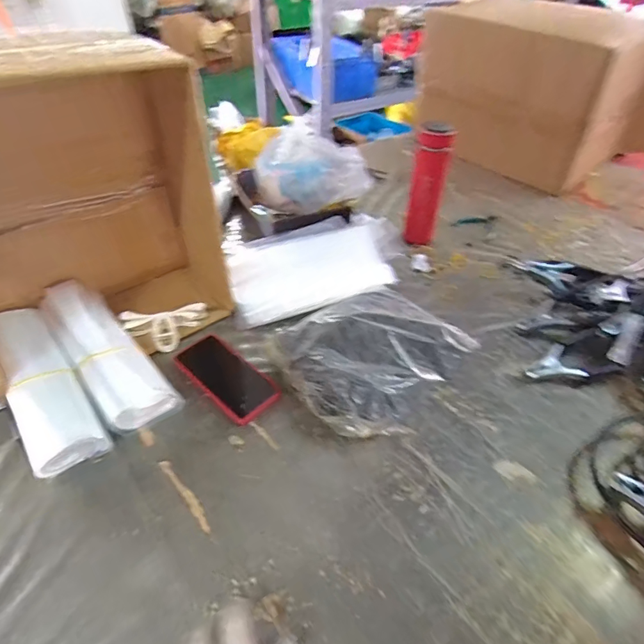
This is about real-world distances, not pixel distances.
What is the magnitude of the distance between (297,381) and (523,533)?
32.2 centimetres

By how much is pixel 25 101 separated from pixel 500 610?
2.651ft

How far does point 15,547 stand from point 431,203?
833 millimetres

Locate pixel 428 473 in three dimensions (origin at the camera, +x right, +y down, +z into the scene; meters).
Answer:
(0.133, 0.189, 0.556)

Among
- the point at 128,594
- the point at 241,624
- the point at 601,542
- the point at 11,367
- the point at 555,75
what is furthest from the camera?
the point at 555,75

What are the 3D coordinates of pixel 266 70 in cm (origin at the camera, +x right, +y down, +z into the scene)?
(-31.2, -141.8, 251.8)

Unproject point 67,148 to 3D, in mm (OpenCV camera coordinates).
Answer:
(-356, -242, 624)

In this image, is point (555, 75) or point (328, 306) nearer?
point (328, 306)

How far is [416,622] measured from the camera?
0.441m

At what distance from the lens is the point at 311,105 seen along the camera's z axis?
2.355 m

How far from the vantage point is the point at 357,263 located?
82.7 centimetres

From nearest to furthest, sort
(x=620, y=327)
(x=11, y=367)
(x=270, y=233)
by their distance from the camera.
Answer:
(x=11, y=367) < (x=620, y=327) < (x=270, y=233)

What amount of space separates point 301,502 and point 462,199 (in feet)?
2.877

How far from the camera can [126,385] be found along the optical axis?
57.8 centimetres

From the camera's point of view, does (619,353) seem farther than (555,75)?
No

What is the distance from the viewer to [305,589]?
1.502 feet

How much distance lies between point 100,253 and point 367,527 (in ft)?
1.927

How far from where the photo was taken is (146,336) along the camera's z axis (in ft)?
2.315

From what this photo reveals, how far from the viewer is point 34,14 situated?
1.108m

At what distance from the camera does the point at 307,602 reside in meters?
0.449

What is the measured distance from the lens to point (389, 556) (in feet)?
1.590

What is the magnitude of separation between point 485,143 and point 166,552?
1.210m

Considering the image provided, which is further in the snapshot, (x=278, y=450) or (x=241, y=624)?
(x=278, y=450)
